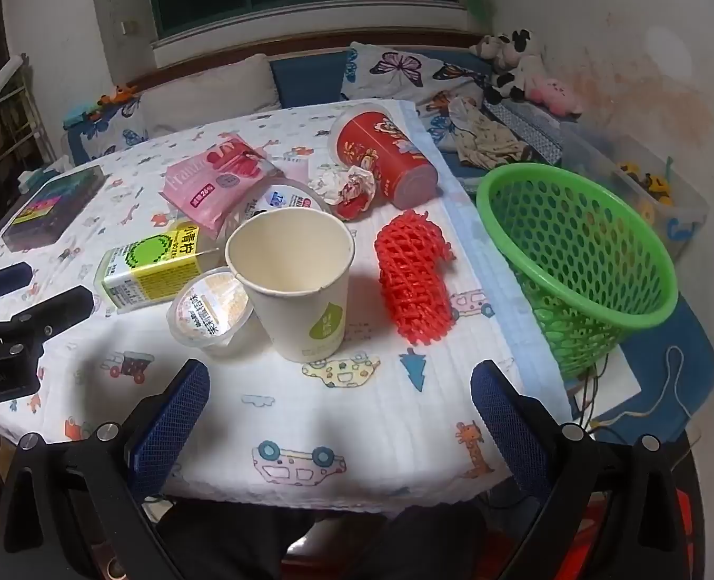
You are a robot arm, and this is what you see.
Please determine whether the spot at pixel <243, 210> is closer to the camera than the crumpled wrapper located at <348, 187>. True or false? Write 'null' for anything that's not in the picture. true
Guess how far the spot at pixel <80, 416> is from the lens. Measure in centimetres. 17.7 centimeters
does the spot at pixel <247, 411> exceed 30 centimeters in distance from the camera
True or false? false
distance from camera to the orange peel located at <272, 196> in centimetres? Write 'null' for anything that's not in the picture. null
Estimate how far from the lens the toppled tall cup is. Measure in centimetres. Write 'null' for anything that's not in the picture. 30.1 centimeters
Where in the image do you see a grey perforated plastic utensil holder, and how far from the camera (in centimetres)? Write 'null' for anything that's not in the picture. null
